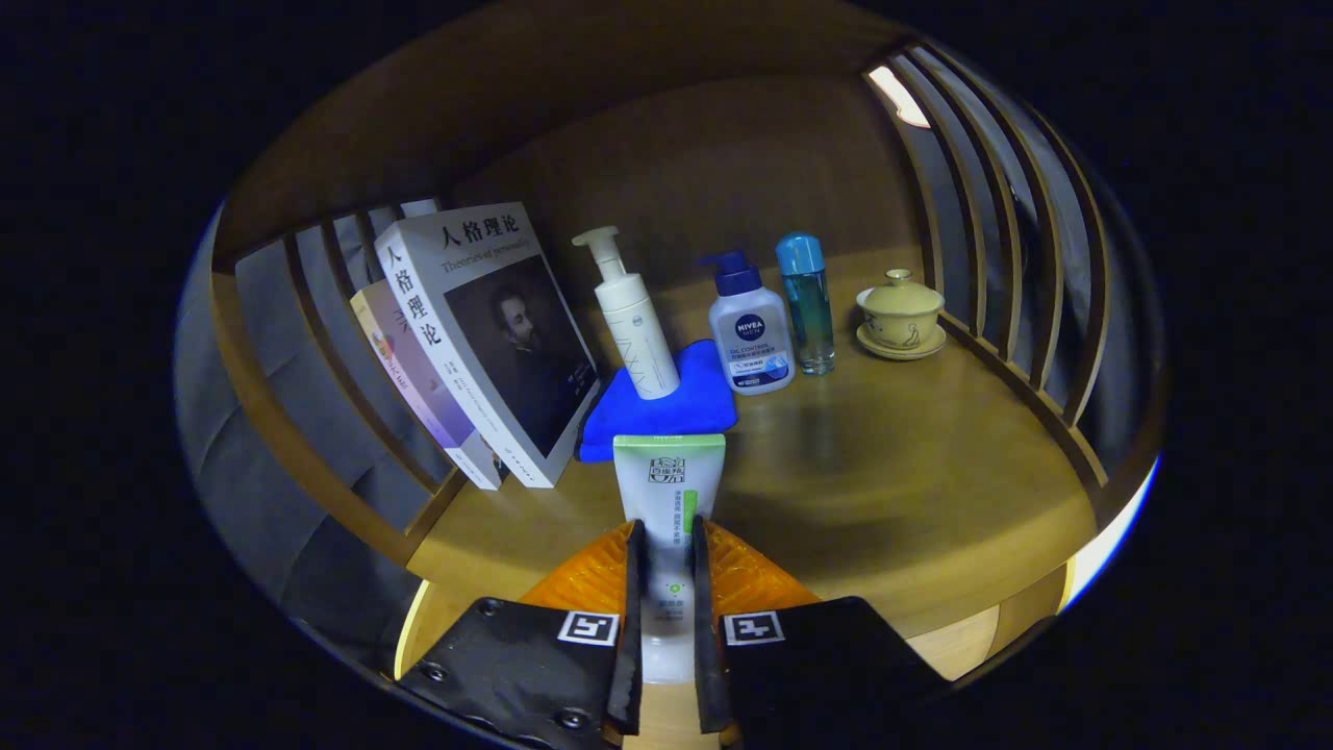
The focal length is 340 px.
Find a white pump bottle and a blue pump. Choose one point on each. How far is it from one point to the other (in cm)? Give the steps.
White pump bottle: pixel (634, 319), depth ≈ 27.6 cm
Blue pump: pixel (750, 333), depth ≈ 25.7 cm
Difference across the image ≈ 9.3 cm
Depth difference = 27.6 - 25.7 = 1.9 cm
Straight-line distance = √(difference across the image² + depth difference²) = √(9.3² + 1.9²) = 9.5 cm
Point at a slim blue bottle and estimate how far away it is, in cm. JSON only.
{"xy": [806, 302], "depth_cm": 25.3}
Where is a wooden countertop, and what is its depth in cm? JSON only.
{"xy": [896, 501], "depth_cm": 15.7}
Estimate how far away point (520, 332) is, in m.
0.260
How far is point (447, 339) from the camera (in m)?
0.189
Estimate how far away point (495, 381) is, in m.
0.225
